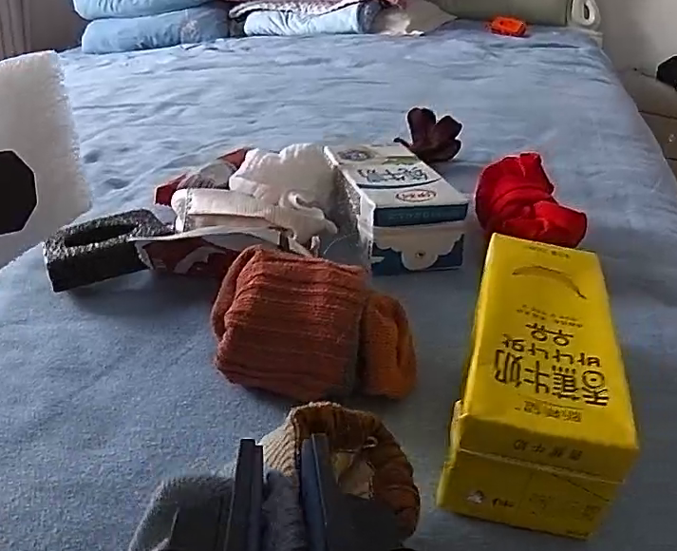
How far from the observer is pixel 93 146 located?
569mm

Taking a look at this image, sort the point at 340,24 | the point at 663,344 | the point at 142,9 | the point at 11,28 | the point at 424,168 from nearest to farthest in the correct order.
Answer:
1. the point at 663,344
2. the point at 424,168
3. the point at 340,24
4. the point at 142,9
5. the point at 11,28

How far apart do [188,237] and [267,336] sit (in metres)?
0.10

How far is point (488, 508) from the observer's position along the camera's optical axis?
150 mm

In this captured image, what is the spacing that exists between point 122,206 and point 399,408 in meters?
0.28

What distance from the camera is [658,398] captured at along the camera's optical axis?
0.670ft

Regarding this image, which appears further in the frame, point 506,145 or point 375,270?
point 506,145

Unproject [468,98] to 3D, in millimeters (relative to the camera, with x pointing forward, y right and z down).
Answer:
(711, 169, -226)

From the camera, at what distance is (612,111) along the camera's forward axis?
2.259 feet

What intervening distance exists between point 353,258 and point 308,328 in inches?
4.71

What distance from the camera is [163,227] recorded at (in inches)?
11.52

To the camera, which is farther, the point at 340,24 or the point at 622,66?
the point at 622,66

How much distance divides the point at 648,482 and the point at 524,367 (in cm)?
6.5

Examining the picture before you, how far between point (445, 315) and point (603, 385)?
108mm

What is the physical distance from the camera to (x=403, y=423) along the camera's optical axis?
0.19m

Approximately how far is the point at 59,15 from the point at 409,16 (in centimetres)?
169.3

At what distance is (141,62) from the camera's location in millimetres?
1305

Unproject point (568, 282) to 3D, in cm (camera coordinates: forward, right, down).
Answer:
(20.5, 8.6, 0.2)

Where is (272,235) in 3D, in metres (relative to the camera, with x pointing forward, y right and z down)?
(0.252, -0.028, -0.018)

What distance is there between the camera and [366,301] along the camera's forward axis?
197 millimetres

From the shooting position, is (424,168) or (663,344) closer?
(663,344)

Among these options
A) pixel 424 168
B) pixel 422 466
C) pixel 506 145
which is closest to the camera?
pixel 422 466

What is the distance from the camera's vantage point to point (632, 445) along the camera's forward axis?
13.0cm
